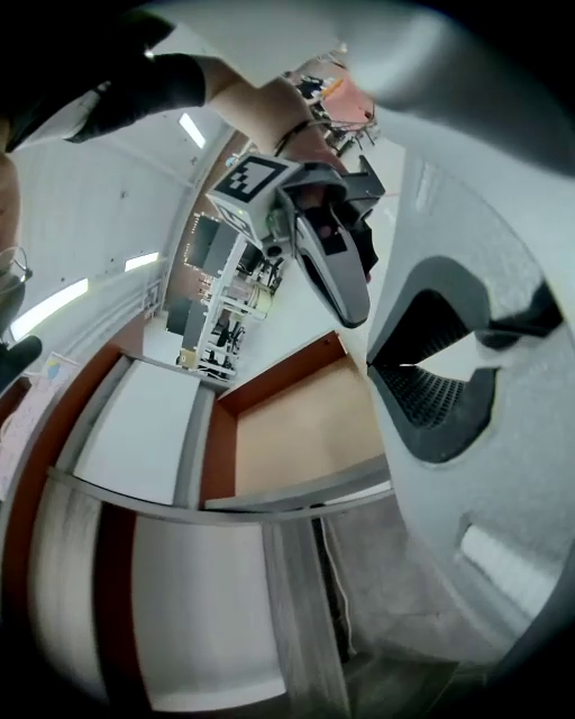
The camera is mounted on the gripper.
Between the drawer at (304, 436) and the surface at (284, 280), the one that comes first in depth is the drawer at (304, 436).
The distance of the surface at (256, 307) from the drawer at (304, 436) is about 226 cm.
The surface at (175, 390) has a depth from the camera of 24 cm.
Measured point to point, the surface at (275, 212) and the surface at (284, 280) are 225 cm apart.
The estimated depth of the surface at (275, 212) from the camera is 12 cm.
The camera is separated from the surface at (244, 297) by 231 cm.
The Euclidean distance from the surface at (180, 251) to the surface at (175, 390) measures 538 cm.
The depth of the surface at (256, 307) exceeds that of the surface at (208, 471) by 207 cm.
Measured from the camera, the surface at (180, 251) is 369 cm away.
